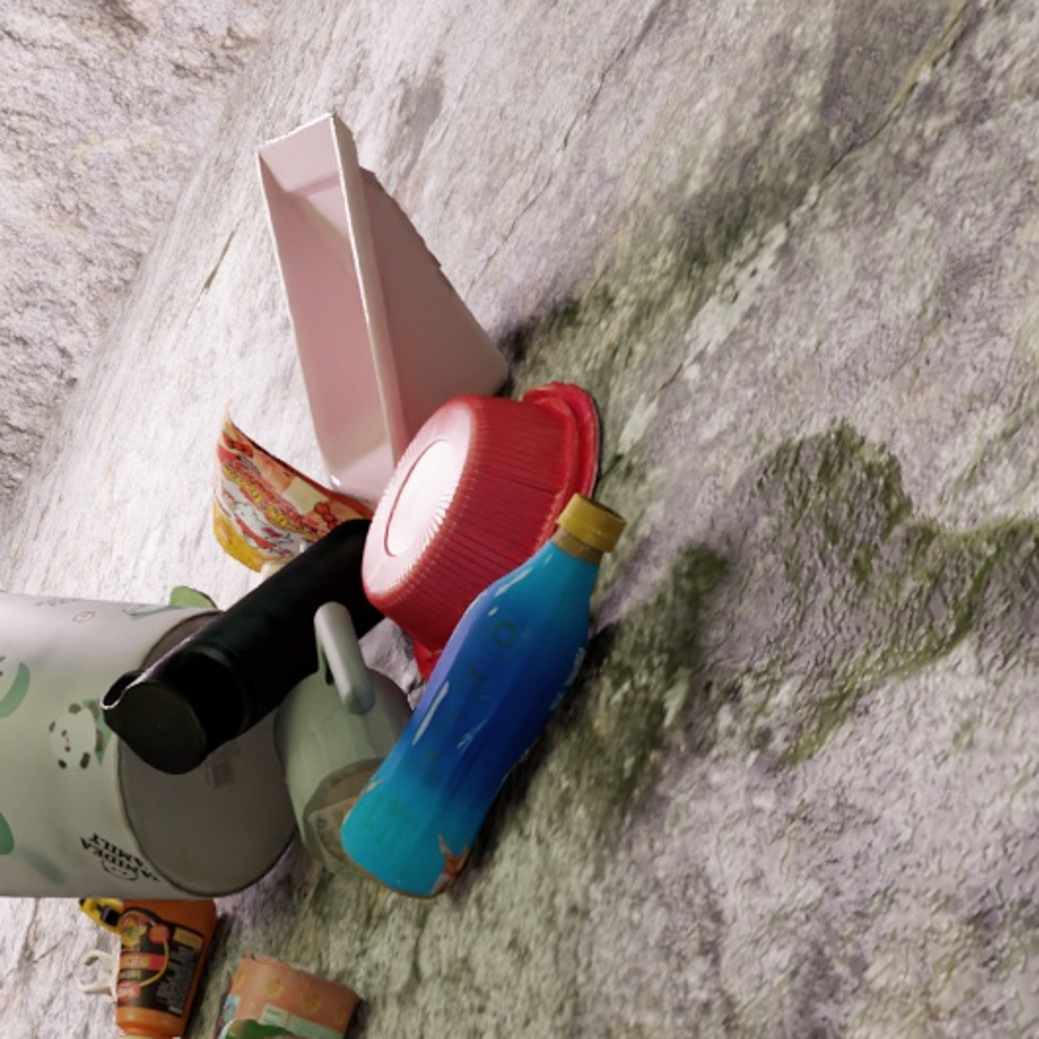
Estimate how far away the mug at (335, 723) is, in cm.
99.9
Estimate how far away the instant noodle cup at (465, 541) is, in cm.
104.6
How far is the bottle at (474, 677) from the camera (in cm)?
90.4
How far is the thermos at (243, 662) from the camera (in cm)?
109.0
